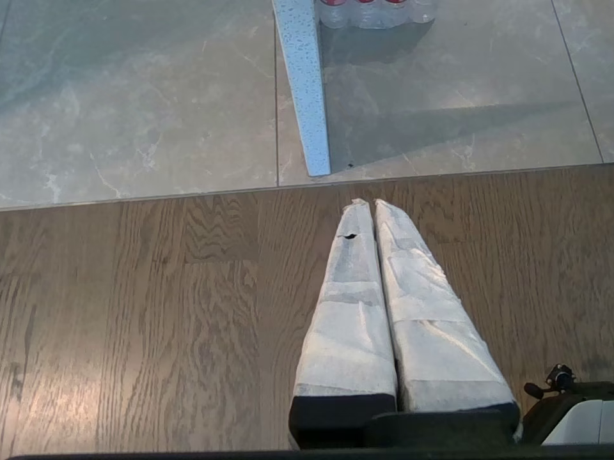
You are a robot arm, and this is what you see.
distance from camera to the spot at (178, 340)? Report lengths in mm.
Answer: about 708 mm
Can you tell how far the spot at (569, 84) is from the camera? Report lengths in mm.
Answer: about 815 mm
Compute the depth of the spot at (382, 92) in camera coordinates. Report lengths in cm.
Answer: about 84.6 cm
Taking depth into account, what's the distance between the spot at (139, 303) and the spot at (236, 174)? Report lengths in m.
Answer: about 0.290 m
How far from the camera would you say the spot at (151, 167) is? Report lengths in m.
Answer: about 0.828 m
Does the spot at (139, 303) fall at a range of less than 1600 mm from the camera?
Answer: yes
